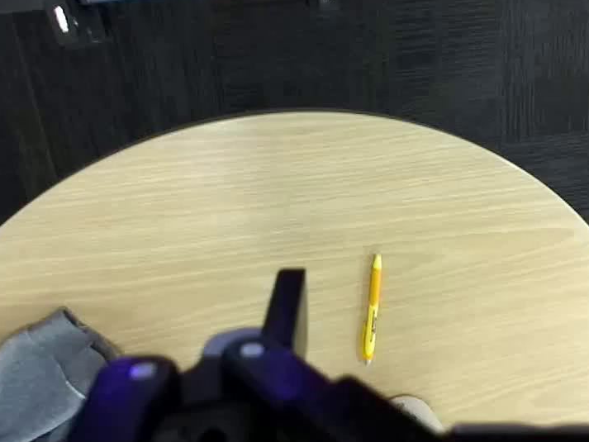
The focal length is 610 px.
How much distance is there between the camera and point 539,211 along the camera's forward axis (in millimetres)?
657

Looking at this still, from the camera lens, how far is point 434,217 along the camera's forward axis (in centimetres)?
64.8

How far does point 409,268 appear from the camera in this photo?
2.182 ft

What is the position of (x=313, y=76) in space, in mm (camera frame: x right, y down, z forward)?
(42, -308, 1294)

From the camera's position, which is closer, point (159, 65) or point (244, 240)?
point (244, 240)

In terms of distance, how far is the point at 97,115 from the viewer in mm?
1284

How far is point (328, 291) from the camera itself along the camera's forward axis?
0.665m

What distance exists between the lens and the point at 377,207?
639 mm

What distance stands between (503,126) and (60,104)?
3.130 feet

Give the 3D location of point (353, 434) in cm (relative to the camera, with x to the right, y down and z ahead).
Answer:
(0.8, 3.0, 8.5)

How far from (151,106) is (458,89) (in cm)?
66.3

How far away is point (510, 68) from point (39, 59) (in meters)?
0.983

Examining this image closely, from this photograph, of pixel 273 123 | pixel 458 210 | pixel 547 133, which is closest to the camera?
pixel 273 123

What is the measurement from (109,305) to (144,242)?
0.256 feet

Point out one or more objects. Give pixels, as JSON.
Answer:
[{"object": "cup", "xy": [418, 410]}]

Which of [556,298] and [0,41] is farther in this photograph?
[0,41]

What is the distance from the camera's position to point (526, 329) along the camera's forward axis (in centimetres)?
70.5

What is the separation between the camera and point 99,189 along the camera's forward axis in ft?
1.985
